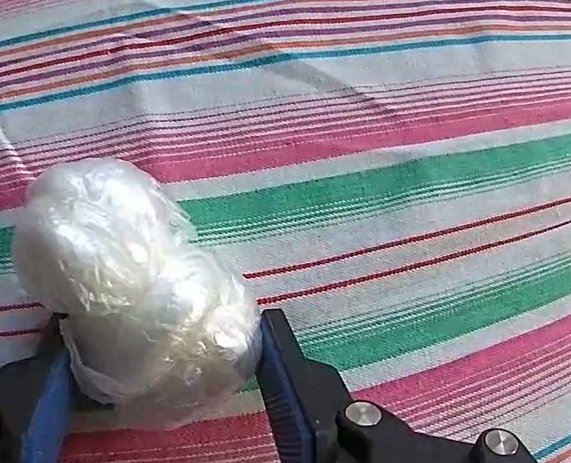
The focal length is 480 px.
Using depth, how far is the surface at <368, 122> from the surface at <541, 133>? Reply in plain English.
Going straight from the surface at <368, 122> to the surface at <541, 133> covers 2.9in.
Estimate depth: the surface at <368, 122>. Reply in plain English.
The distance between the lens and the surface at <368, 122> is 6.1in.
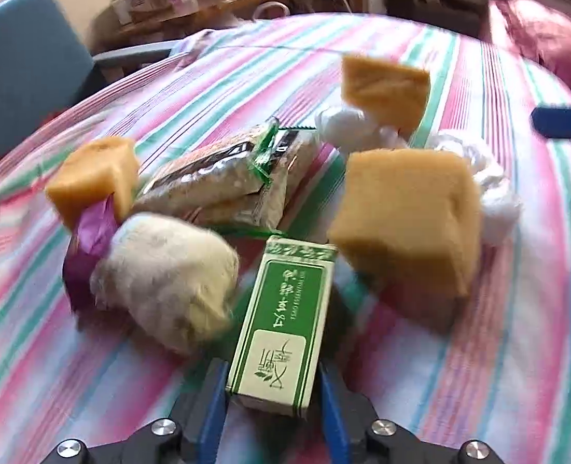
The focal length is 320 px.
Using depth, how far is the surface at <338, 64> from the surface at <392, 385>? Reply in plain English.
Going straight from the surface at <338, 64> to the surface at <392, 385> covers 13.8in.
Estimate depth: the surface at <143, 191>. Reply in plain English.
The distance between the lens and the surface at <143, 191> is 7.9in.
